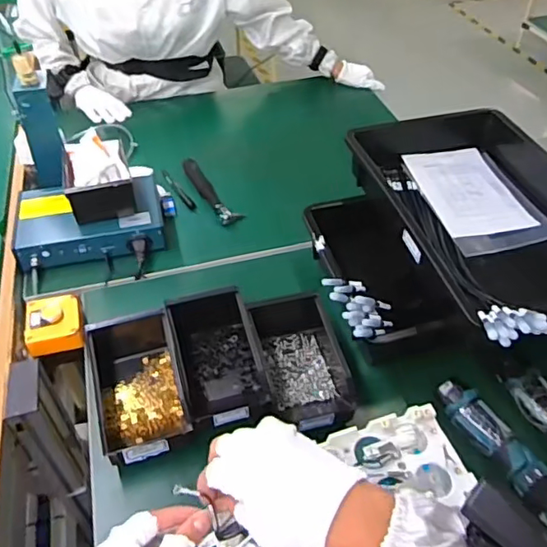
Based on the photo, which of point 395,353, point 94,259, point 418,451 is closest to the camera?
point 418,451

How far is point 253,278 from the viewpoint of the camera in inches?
34.27

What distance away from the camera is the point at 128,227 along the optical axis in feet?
2.901

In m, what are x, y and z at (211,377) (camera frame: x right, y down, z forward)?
(-0.084, 0.140, 0.756)

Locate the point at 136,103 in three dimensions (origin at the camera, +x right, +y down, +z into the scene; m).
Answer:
(-0.325, -0.403, 1.282)

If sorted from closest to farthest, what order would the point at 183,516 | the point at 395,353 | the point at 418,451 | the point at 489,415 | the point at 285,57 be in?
1. the point at 183,516
2. the point at 418,451
3. the point at 489,415
4. the point at 395,353
5. the point at 285,57

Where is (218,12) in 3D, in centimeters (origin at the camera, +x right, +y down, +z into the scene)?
(-11.9, -56.3, 115.8)

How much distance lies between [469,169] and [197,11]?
0.661 meters

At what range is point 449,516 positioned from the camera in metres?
0.425

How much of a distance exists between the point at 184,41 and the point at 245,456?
39.02 inches

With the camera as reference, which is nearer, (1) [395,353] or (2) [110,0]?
(1) [395,353]

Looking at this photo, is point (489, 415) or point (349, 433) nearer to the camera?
point (349, 433)

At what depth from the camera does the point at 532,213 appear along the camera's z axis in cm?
86.5

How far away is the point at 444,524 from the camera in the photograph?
1.371ft

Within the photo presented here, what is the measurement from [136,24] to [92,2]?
9.5 centimetres

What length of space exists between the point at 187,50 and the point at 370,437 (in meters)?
0.971

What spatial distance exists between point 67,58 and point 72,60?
0.46 inches

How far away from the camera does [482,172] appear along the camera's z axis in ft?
3.039

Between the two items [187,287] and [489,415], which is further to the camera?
[187,287]

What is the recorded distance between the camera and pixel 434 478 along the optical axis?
51.3 centimetres

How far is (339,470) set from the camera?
1.444 feet

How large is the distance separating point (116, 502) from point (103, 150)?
548mm

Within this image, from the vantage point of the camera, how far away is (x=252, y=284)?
0.870 metres
